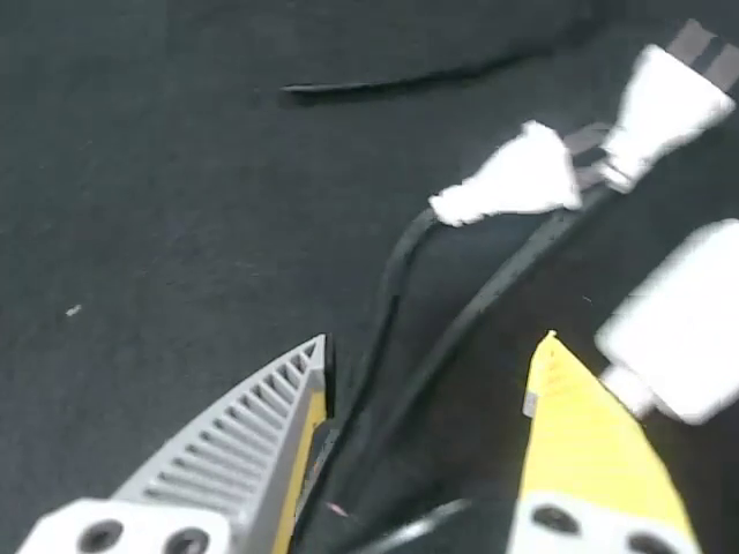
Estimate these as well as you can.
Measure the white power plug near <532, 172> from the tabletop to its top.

The white power plug near <532, 172> stands 1.9cm high.

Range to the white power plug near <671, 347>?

The camera is separated from the white power plug near <671, 347> by 14.8cm.

